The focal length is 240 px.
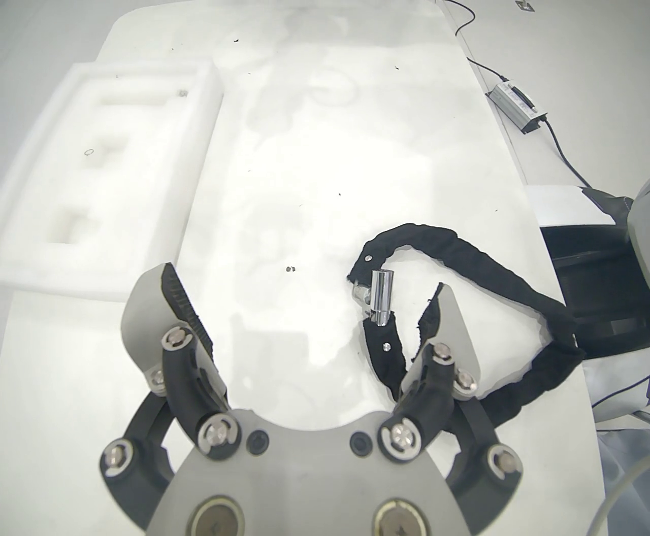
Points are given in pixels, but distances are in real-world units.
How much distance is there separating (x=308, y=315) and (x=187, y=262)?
5.43 inches

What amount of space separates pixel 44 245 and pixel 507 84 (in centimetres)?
177.1

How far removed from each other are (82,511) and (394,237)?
378mm

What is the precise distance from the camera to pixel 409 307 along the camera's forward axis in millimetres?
240

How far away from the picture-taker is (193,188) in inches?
10.88

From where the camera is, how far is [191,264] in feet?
0.823

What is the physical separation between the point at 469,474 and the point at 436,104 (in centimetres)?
41.2

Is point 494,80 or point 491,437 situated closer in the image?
point 491,437

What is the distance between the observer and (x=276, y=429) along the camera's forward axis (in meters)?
0.061

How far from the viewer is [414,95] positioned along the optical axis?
330 millimetres

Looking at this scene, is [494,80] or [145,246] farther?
[494,80]

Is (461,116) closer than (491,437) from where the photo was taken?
No

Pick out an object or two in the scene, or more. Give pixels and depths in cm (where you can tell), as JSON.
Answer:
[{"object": "foam tray", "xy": [100, 178], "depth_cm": 24.4}, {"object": "black chain lock", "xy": [487, 285]}, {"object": "bench", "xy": [315, 202], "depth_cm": 27.5}]

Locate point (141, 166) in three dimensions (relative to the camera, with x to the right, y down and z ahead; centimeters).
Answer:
(-17.8, -11.2, 24.7)

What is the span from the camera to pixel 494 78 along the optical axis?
1.217 meters

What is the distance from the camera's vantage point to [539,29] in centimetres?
139.1

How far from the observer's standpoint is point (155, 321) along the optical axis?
0.290 feet

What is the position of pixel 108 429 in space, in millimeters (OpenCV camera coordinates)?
(-180, 139, 202)
